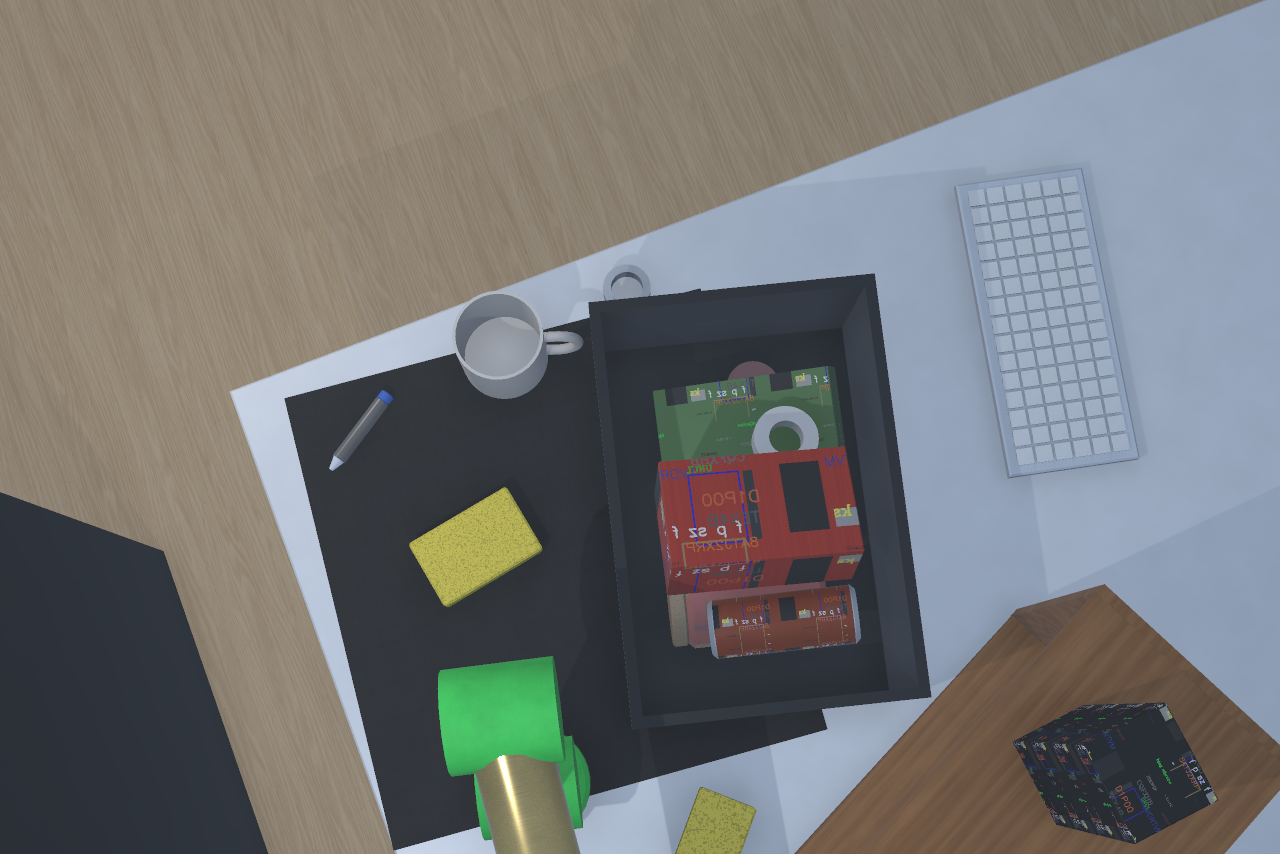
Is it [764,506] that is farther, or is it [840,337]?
[840,337]

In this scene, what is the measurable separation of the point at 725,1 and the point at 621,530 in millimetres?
1258

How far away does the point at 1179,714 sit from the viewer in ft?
4.30

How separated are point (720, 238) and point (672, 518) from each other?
0.37 metres

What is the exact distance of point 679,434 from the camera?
5.260 feet

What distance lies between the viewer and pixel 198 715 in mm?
2183

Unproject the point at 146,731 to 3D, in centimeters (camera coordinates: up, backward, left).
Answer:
(-35.0, -192.2, 56.8)

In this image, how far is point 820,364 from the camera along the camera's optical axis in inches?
65.53

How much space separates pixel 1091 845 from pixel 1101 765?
221 millimetres

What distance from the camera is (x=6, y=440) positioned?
2.37 metres

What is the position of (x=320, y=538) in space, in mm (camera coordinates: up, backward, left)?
(-109, -1634, 312)

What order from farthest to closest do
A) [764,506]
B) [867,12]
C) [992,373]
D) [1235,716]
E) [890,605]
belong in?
[867,12]
[992,373]
[890,605]
[764,506]
[1235,716]

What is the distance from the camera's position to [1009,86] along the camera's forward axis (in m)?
2.47

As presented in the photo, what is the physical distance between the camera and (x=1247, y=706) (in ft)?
5.29

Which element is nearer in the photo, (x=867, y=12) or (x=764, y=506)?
(x=764, y=506)

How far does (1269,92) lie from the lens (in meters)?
1.72

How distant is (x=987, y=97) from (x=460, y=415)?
1162 mm
